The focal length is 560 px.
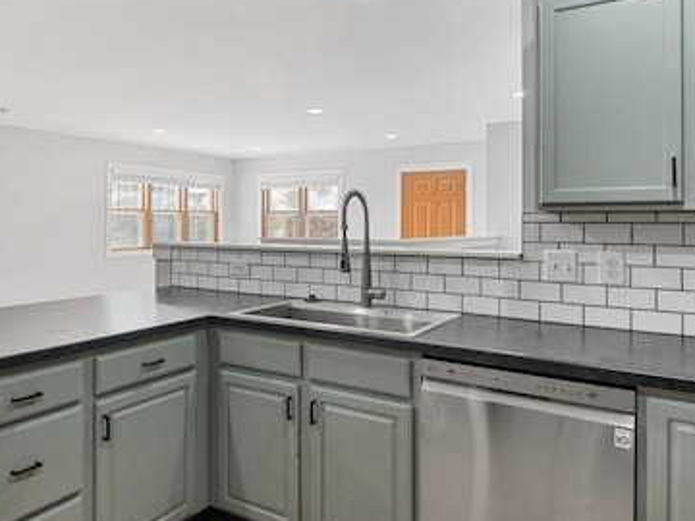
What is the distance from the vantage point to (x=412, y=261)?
2.53 metres

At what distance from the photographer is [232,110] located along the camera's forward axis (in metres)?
5.37

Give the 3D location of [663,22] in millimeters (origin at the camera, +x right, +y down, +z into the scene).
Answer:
(985, -759, 1839)

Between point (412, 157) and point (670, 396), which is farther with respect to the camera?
point (412, 157)

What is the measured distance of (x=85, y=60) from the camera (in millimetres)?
3579

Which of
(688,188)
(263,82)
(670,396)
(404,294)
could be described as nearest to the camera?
(670,396)

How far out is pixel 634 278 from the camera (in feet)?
7.10

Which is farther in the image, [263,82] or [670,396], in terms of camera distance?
[263,82]

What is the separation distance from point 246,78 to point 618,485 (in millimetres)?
3627

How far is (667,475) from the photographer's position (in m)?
1.57

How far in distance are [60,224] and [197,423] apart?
5118 mm

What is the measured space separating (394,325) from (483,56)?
224 cm

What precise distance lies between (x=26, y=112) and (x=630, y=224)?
5.26 meters

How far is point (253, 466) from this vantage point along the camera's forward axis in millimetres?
2226

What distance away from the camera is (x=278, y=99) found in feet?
16.2

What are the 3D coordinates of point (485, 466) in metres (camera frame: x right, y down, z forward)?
(0.41, 0.62, 1.79)

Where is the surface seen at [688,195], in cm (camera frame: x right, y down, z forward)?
(105, -21, 186)

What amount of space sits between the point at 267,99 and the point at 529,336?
366cm

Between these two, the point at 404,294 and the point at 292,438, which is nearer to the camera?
the point at 292,438

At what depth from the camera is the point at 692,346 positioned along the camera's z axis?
76.3 inches

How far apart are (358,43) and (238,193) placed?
6153 mm

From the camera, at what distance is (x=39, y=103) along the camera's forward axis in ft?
15.5

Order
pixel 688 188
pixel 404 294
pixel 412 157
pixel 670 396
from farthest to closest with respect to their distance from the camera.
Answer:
pixel 412 157 → pixel 404 294 → pixel 688 188 → pixel 670 396
